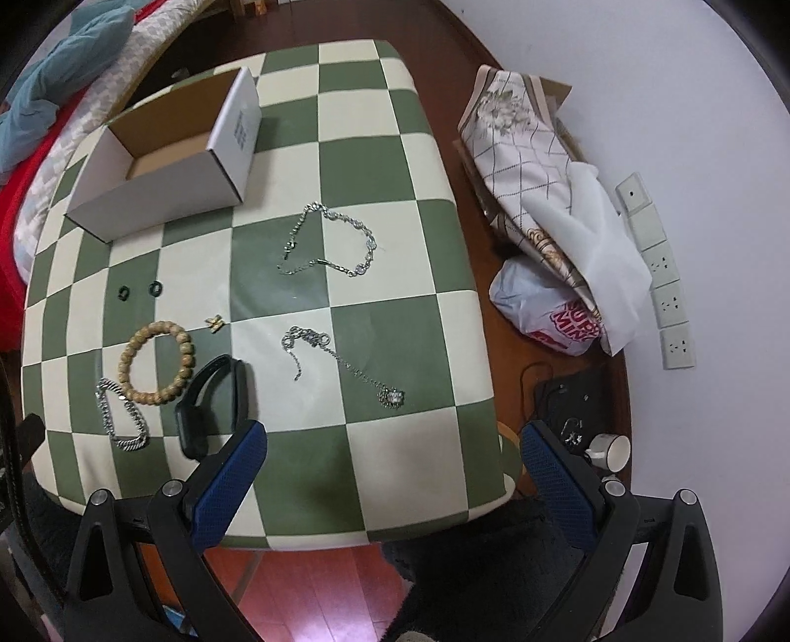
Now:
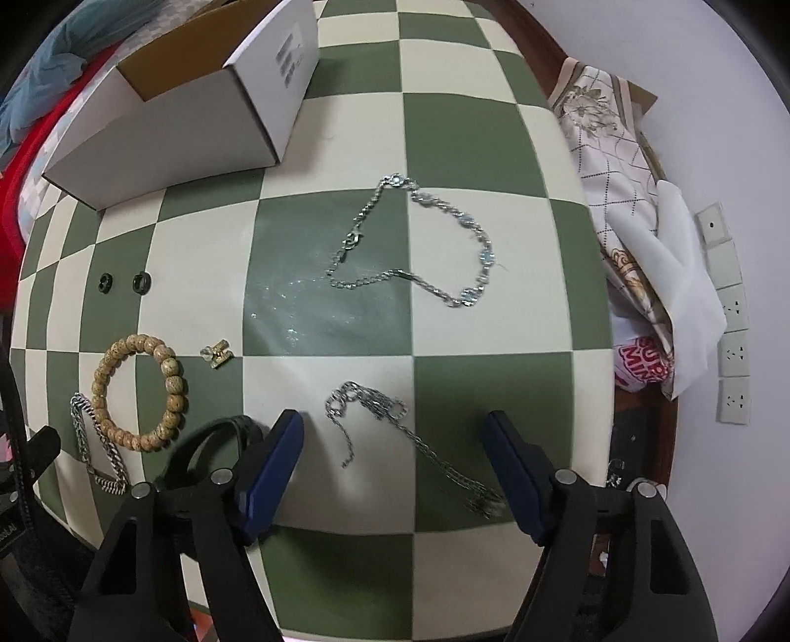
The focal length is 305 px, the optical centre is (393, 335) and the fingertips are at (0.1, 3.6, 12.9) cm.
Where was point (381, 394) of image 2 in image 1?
[313, 331]
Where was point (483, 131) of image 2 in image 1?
[372, 161]
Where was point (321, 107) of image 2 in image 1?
[265, 159]
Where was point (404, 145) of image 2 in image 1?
[319, 182]
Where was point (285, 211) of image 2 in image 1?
[249, 233]
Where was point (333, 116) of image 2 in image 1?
[274, 166]
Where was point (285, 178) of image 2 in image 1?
[247, 212]
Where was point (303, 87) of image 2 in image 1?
[252, 144]
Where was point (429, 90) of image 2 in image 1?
[337, 137]
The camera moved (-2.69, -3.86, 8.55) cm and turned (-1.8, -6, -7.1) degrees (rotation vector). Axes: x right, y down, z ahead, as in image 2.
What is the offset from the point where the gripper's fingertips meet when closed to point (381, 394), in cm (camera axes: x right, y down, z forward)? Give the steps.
Match in image 1: (313, 331)
Lens distortion: small
With the camera's turn undone = (313, 331) rotated by (1.8, 6, 7.1) degrees = (348, 314)
Disparity in y = 314 − 394 = -80 px
Pixels from centre = 314 − 335 = -21 px
Depth = (focal length × move down − pixels from centre × move ahead) / disparity = (305 × (-3.86) − (-21) × 8.55) / (-80) = (-1177.3 − (-179.55)) / (-80) = -997.75 / (-80) = 12.5 cm
Right of the camera = (x − centre x) × depth / focal length = (381 − 393) × 12.5 / 305 = -0.5 cm
Down from the camera = (y − centre y) × depth / focal length = (394 − 335) × 12.5 / 305 = 2.4 cm
Offset = (right, down, depth) − fingertips = (-0.5, 2.4, 12.5) − (0.1, 3.6, 12.9) = (-0.6, -1.2, -0.4) cm
If I closed now, would that point be between the fingertips? maybe
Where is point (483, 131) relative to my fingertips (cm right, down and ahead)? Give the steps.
Match in image 1: (372, 161)
Lens distortion: too large to triangulate
Estimated depth ≈ 14.1 cm
Right of the camera ≈ 5.2 cm
Down from the camera ≈ -11.8 cm
Offset = (right, down, depth) − fingertips = (5.2, -11.8, 14.1) − (0.1, 3.6, 12.9) = (5.1, -15.4, 1.2) cm
If I closed now, would that point be between the fingertips? no
